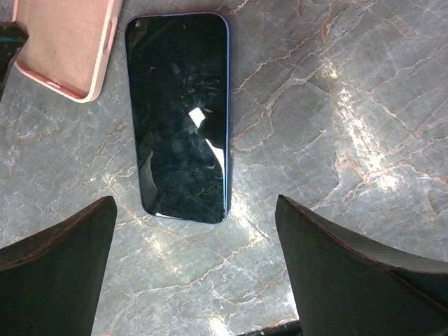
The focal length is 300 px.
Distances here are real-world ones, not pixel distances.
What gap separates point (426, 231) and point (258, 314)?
0.143 meters

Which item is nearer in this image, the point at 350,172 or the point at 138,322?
the point at 350,172

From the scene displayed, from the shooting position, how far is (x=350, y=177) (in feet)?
0.676

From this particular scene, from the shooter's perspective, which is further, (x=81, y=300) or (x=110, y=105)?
(x=110, y=105)

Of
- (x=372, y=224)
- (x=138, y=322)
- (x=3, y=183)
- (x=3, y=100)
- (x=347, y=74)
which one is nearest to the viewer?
(x=347, y=74)

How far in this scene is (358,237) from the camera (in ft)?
0.319

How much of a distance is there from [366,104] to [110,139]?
0.182 metres

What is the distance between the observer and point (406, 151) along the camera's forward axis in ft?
0.636

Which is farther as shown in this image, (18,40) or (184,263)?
(184,263)

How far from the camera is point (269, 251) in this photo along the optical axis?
0.238 metres

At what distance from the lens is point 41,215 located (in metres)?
0.277

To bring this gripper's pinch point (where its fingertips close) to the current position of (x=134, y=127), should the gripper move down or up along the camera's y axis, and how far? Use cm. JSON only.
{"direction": "up", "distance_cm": 4.8}

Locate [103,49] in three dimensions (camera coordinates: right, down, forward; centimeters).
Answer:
(-8.4, -8.2, 20.2)

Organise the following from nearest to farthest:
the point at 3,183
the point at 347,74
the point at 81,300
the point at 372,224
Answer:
the point at 81,300 → the point at 347,74 → the point at 372,224 → the point at 3,183

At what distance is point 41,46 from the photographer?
0.215 m

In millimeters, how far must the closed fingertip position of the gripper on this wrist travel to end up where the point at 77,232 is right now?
62

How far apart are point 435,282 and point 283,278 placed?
20.3 centimetres

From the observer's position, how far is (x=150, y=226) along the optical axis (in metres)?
0.253

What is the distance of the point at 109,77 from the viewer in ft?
0.711

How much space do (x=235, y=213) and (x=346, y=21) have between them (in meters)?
0.144

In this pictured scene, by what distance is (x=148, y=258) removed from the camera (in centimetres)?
26.6

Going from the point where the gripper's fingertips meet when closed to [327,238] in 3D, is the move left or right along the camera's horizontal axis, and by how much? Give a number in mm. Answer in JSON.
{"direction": "right", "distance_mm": 46}

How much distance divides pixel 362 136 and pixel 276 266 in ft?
0.382

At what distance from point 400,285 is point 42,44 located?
256 millimetres

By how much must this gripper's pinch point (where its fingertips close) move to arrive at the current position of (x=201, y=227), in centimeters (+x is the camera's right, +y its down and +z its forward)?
(-0.4, 3.0, 9.5)

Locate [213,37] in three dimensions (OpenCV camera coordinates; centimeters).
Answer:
(-0.7, -8.0, 18.5)

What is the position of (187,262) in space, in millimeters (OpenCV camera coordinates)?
(-32, 82, 258)
